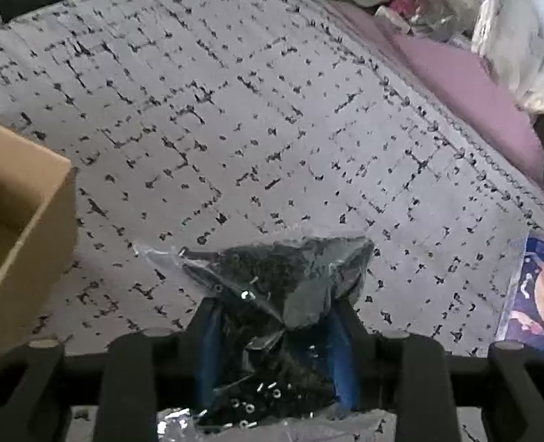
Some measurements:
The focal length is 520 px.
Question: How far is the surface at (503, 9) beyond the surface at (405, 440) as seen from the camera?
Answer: 632 mm

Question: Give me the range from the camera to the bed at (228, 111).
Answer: 436 mm

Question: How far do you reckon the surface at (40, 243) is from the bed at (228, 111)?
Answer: 236 mm

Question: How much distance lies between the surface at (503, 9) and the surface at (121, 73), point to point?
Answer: 596 mm

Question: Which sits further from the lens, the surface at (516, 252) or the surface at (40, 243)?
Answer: the surface at (516, 252)

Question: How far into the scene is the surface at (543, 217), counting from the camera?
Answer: 510 mm

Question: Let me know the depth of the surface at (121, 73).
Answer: 415 mm

